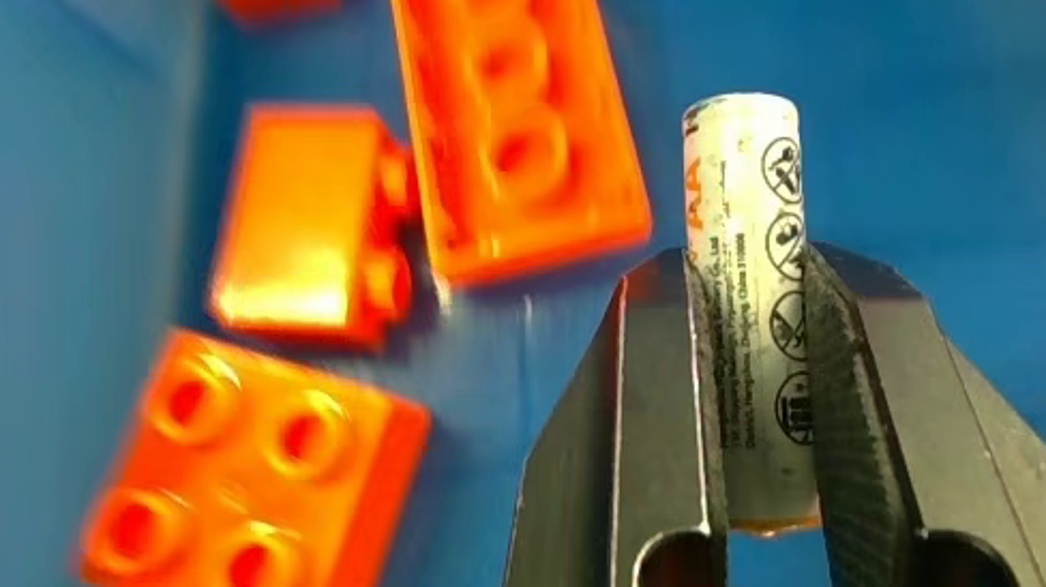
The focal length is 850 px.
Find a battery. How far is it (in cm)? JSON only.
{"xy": [751, 313], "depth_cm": 9.1}
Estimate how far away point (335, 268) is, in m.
0.13
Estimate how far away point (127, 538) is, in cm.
10.8
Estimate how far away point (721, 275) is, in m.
0.09
